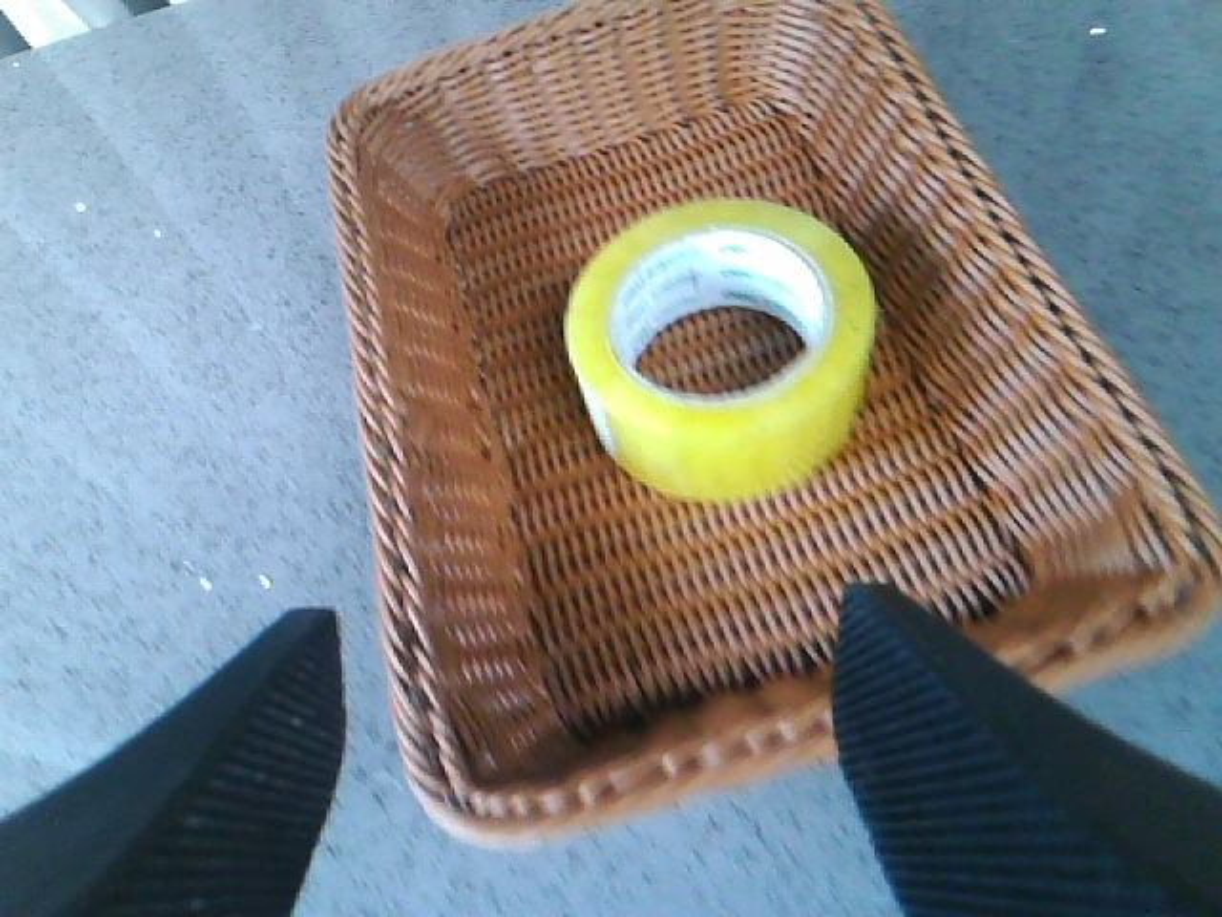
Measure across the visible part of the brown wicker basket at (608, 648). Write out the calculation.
True size ≈ 23.9 cm
Opposite edges: (369, 476), (1056, 279)
Apparent size = √((1056 - 369)² + (476 - 279)²) = 715 px
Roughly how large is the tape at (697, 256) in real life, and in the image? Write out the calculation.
True size ≈ 10.5 cm
Opposite edges: (580, 380), (874, 315)
Apparent size = √((874 - 580)² + (380 - 315)²) = 301 px
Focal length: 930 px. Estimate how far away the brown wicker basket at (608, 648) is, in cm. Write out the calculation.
Depth = focal length × true size / apparent size = 930 × 23.9 / 715 = 31.1 cm
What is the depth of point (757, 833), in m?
0.30
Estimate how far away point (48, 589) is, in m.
0.40
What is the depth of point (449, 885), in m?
0.31
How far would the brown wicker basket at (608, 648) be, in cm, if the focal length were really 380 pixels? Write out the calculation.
Depth = focal length × true size / apparent size = 380 × 23.9 / 715 = 12.7 cm
